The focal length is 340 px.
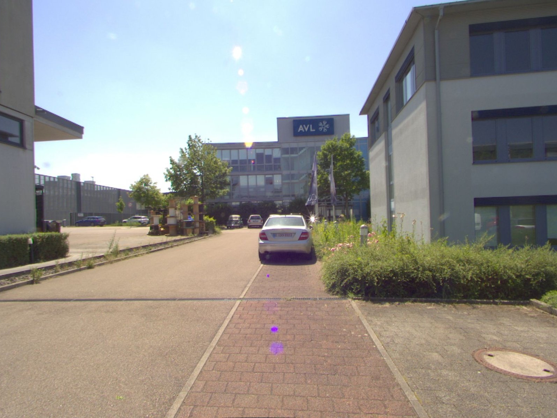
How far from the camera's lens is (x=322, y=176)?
39.7 meters

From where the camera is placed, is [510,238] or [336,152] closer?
[510,238]

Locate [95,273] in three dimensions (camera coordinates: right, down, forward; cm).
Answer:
(-503, 170, 908)

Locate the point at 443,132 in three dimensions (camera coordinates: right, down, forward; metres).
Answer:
(6.35, -2.83, 13.69)

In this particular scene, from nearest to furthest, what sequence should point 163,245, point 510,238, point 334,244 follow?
point 334,244
point 510,238
point 163,245

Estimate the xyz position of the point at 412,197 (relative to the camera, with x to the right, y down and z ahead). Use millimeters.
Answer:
(6067, -487, 15965)

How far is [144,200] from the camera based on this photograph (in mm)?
45051

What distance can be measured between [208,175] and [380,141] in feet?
71.9

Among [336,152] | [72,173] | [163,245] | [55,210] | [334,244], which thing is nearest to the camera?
[334,244]

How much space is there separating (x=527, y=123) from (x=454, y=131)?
8.84 feet

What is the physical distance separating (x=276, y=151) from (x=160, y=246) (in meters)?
34.0

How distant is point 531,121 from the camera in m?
13.7

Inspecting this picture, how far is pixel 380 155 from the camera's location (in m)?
22.9

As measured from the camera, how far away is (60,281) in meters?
7.85

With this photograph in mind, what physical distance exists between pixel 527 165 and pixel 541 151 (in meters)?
0.76

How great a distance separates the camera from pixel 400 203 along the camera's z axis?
1805 centimetres

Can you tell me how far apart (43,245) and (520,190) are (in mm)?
16774

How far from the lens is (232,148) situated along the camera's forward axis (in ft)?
158

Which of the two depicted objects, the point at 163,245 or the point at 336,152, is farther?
the point at 336,152

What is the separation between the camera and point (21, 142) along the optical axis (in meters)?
11.3

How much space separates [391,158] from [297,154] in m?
28.3

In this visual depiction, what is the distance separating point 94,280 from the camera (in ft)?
26.1

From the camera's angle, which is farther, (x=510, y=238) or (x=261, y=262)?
(x=510, y=238)
